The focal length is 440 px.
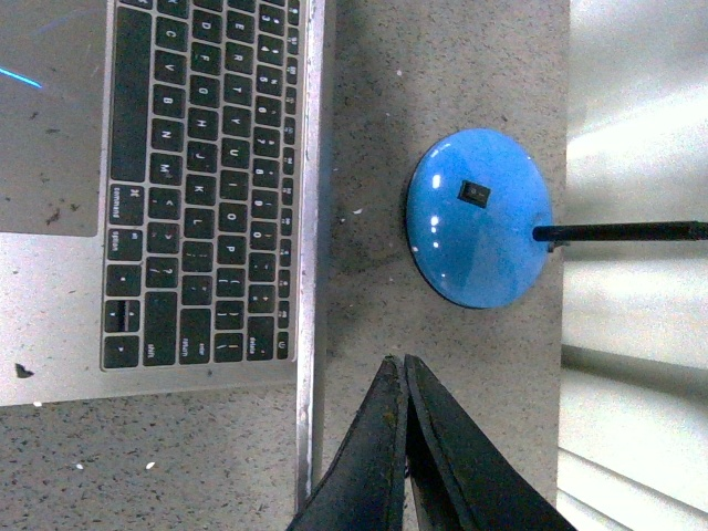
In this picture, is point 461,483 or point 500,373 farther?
point 500,373

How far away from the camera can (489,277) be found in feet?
1.101

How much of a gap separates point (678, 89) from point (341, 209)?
287mm

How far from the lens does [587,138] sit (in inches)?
15.29

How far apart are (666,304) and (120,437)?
0.371m

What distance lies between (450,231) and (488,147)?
7.8cm

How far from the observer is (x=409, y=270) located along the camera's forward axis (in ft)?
1.068

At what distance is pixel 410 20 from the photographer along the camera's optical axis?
32.7cm

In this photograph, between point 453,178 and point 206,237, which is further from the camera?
point 453,178

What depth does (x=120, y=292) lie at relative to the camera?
0.235 m

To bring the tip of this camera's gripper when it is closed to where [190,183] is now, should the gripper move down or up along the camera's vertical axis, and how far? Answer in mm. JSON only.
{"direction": "up", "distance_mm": 73}

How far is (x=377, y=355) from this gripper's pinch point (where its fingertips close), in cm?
21.6

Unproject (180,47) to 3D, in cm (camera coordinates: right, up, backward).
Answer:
(-9.9, 12.8, -24.9)

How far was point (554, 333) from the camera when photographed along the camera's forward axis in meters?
0.393

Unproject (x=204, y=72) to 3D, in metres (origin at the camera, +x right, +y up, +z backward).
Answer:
(-0.088, 0.116, -0.255)

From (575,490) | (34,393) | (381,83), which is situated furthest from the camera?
(575,490)

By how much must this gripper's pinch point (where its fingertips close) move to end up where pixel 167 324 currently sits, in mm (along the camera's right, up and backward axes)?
(-112, -7, -145)

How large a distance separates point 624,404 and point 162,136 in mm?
387

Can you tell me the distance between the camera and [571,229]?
0.312m

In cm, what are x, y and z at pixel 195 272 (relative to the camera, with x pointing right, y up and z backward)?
(-9.2, -0.1, -25.3)

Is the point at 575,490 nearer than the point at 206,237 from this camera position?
No

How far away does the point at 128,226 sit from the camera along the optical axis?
23.8 cm

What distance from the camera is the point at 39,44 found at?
0.221 meters

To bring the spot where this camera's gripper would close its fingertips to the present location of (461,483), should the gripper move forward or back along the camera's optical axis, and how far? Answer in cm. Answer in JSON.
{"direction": "back", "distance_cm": 3.7}

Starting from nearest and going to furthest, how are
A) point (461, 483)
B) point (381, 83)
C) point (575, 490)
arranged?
point (461, 483) < point (381, 83) < point (575, 490)

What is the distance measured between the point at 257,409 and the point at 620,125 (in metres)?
0.363

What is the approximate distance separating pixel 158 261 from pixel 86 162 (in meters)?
0.063
